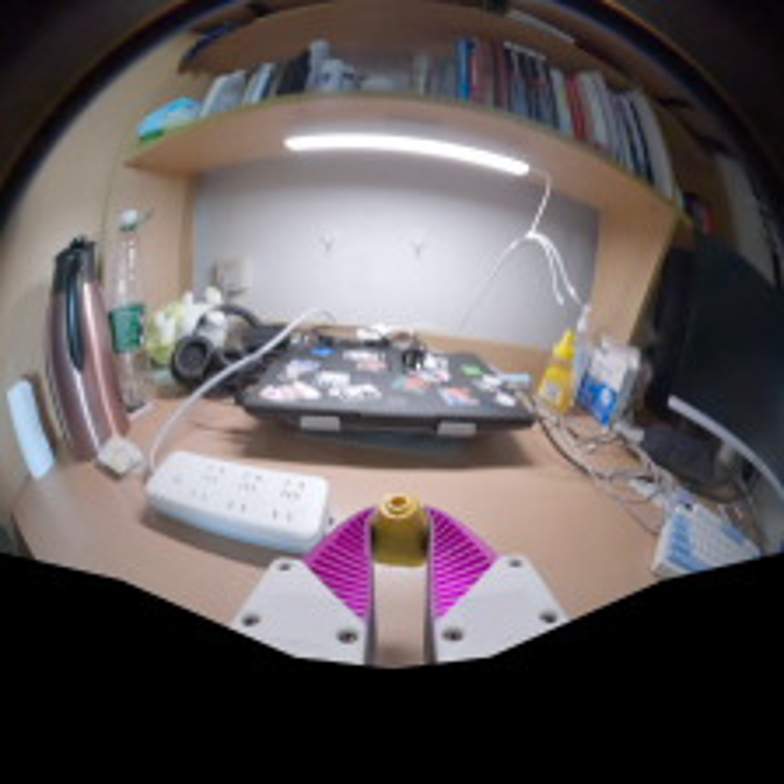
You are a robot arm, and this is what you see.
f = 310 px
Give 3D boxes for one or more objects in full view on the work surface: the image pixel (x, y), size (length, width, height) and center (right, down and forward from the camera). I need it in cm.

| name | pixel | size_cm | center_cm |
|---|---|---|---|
| white power strip | [285, 512] | [17.7, 6.8, 3.1] | [-14.3, 10.1, 23.7] |

